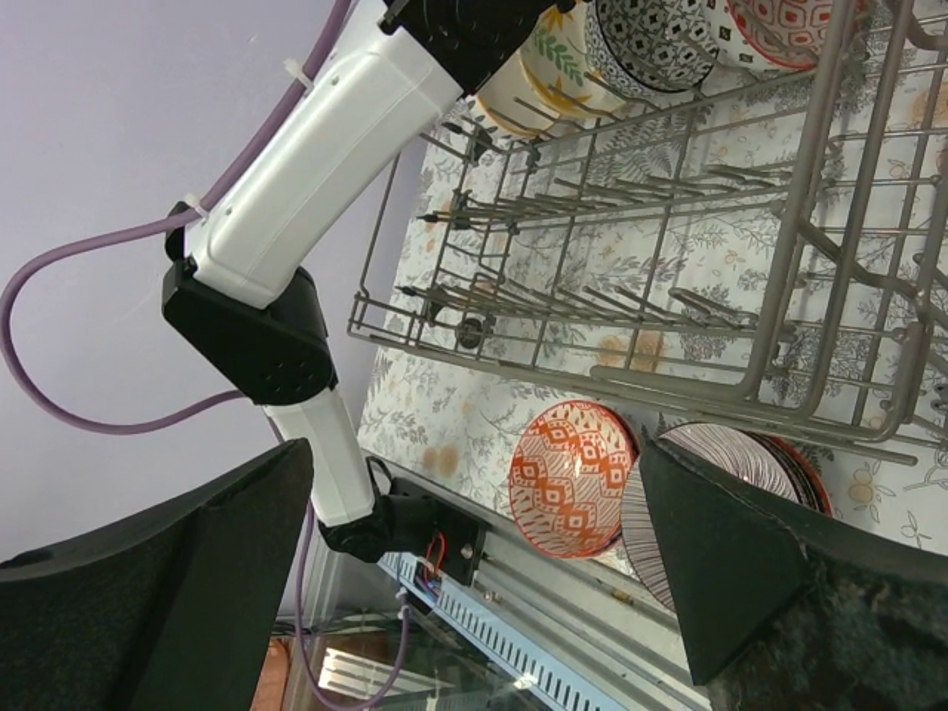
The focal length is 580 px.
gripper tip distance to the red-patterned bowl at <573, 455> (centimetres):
35.6
